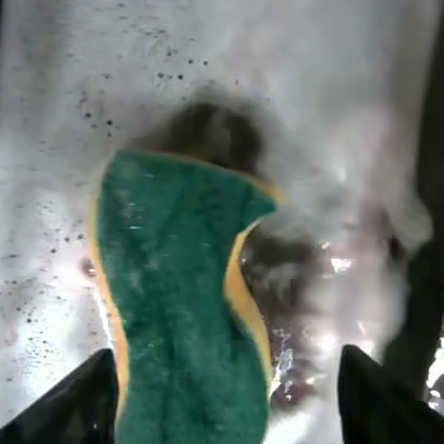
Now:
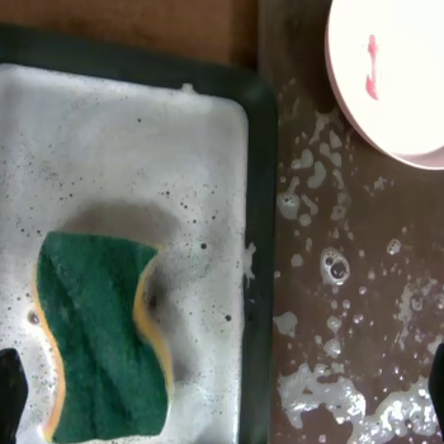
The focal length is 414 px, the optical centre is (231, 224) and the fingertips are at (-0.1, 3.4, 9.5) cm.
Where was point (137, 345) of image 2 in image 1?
[235, 338]
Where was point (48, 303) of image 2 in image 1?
[112, 262]
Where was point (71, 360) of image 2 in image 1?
[140, 345]
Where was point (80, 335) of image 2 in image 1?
[155, 310]
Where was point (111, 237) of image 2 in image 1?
[214, 172]
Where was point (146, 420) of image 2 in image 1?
[236, 438]
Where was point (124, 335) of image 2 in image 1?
[218, 323]
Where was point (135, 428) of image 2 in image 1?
out of view
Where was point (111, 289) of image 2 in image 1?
[205, 253]
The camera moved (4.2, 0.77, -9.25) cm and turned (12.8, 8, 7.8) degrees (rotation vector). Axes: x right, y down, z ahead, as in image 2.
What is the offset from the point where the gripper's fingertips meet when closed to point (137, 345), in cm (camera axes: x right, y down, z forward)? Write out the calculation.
In image 1: (235, 338)
Lens distortion: small
Corrected for the turn = (235, 338) rotated by (-12.8, -8, -7.8) degrees = (198, 449)
Disparity in y = 449 - 345 = 104 px
Pixels from centre = 449 - 224 = 225 px
Depth = (focal length * move down - pixels from centre * move ahead) / disparity = (414 * 0.77 - 225 * (-9.25)) / 104 = (318.78 - (-2081.25)) / 104 = 2400.03 / 104 = 23.1 cm
Right of the camera = (x - centre x) * depth / focal length = (137 - 231) * 23.1 / 414 = -5.2 cm
Down from the camera = (y - centre y) * depth / focal length = (345 - 224) * 23.1 / 414 = 6.8 cm
From the fingertips = (right, down, depth) - fingertips = (-5.2, 6.8, 23.1) - (-0.1, 3.4, 9.5) = (-5.1, 3.4, 13.6) cm
Between the fingers? no
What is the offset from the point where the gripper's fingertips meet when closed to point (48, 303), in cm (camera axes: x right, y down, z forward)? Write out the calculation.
In image 1: (112, 262)
Lens distortion: small
Corrected for the turn = (112, 262) rotated by (-12.8, -8, -7.8) degrees = (52, 386)
Disparity in y = 386 - 303 = 83 px
Pixels from centre = 386 - 224 = 162 px
Depth = (focal length * move down - pixels from centre * move ahead) / disparity = (414 * 0.77 - 162 * (-9.25)) / 83 = (318.78 - (-1498.5)) / 83 = 1817.28 / 83 = 21.9 cm
Right of the camera: about -9.8 cm
Down from the camera: about 4.3 cm
From the fingertips = (right, down, depth) - fingertips = (-9.8, 4.3, 21.9) - (-0.1, 3.4, 9.5) = (-9.7, 0.9, 12.4) cm
Between the fingers? no
